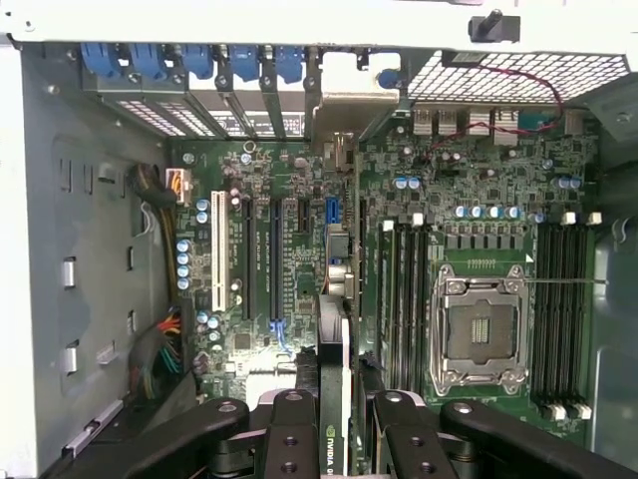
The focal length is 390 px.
**Find the distance between the motherboard at 469,200 and the spot at pixel 511,186.**
I get 3.5 centimeters.

**For this image, is the motherboard at 469,200 less than 70 centimeters away from the camera?**
Yep

**From where this photo was taken, how far away is the spot at pixel 526,259?**
I'd say 30.1 centimeters.

**Quick one: depth of the spot at pixel 550,105?**
Estimated at 25.8 centimeters.

**Give the depth of the spot at pixel 173,315 relative to the camera.**
It's roughly 26.6 centimeters from the lens.

**which is deeper the spot at pixel 258,137 or the spot at pixel 388,33**
The spot at pixel 258,137 is farther.

**Tell me how far into the scene the spot at pixel 175,260 sits, measured from the camera.**
28.8 centimeters, roughly.

